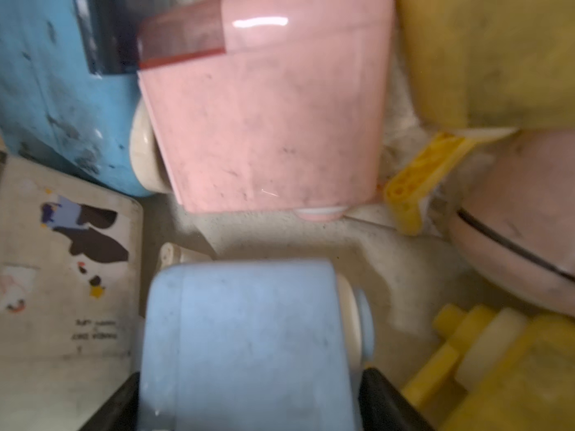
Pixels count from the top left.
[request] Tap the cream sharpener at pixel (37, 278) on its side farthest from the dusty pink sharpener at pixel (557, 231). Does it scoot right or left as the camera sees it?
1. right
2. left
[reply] 1
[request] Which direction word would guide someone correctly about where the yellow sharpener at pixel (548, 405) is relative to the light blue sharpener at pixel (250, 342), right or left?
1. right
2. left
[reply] 1
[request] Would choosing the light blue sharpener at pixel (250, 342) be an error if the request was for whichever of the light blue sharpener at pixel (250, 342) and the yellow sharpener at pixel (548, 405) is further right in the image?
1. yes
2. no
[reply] 1
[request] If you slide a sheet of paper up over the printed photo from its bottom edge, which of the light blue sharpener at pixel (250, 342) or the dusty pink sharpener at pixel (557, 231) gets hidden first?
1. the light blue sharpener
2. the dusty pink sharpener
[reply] 1
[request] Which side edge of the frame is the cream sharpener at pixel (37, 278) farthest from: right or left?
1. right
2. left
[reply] 1
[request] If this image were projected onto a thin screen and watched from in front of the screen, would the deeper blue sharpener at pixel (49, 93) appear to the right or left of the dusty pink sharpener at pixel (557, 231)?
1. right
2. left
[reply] 2
